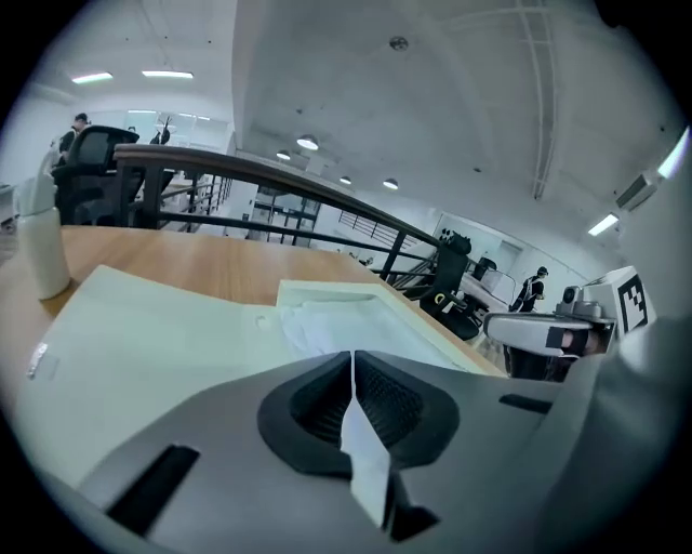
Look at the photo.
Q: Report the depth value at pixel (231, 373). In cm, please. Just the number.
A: 14.0
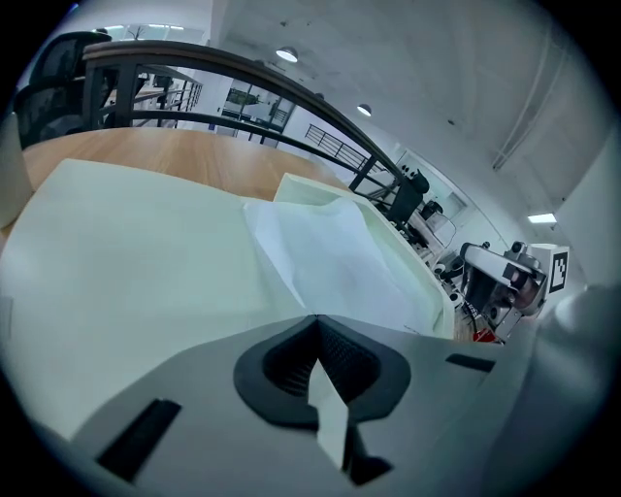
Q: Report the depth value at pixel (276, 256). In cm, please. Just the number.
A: 15.3
